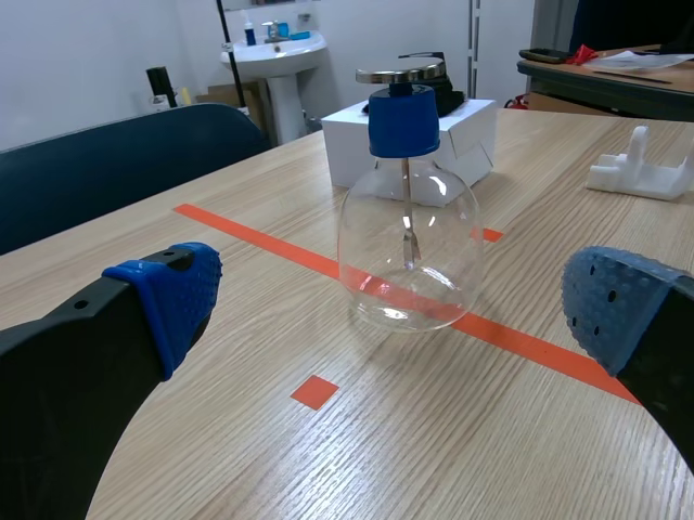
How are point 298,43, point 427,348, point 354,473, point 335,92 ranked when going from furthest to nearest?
point 335,92
point 298,43
point 427,348
point 354,473

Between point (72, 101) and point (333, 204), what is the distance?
1.699 m

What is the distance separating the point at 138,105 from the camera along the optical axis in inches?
75.97

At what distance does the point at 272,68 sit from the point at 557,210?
204.1cm

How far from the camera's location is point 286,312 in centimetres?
30.3

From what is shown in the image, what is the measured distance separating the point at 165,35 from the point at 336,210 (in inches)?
85.40

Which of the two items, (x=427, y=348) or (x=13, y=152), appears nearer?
(x=427, y=348)

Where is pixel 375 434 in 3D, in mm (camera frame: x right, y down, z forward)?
(12, 84, 213)

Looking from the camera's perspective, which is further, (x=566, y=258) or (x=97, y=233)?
(x=97, y=233)

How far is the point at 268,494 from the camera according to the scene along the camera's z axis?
19.1cm

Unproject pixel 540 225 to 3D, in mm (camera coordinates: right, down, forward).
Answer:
(167, -37, 375)

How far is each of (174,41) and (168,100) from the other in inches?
28.05

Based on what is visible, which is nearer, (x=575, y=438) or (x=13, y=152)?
(x=575, y=438)

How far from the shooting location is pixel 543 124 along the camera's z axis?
633 millimetres

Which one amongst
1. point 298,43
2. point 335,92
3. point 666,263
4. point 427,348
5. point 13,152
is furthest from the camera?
point 335,92

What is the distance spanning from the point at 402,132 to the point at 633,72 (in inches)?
33.51

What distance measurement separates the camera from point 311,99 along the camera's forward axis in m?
2.541

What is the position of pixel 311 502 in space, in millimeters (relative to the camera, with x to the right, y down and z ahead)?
(-17, 103, 186)

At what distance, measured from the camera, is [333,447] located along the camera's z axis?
0.208m

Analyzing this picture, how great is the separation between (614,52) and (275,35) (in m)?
1.750

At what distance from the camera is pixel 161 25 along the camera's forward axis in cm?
205.3

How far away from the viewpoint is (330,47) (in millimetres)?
2396

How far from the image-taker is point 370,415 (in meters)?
0.222
